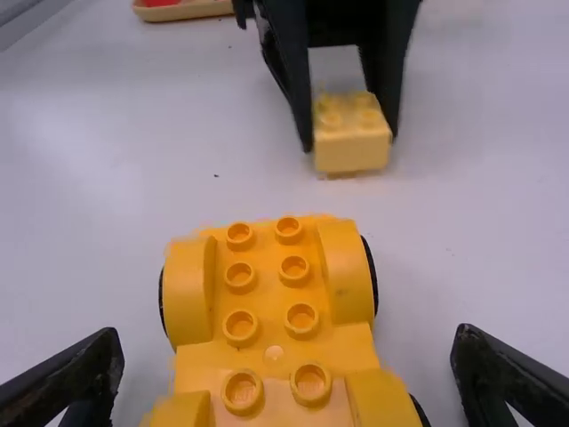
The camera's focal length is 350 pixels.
Q1. How far do the arm's fingertips sit from the held block @ (352, 138)? Answer in a sentence.
A1. The distance separating the held block @ (352, 138) from the fingertips is 0.092 m.

